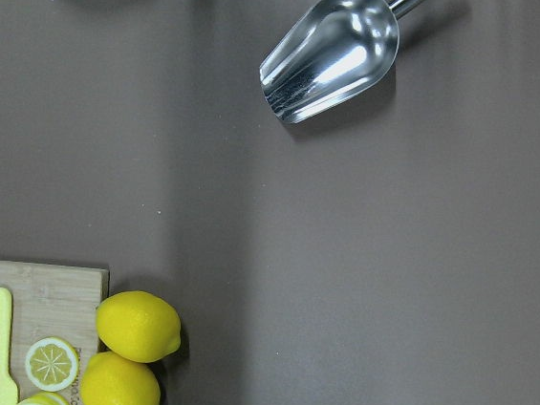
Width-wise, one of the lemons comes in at 0.08 m.
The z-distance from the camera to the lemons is 0.44 m.
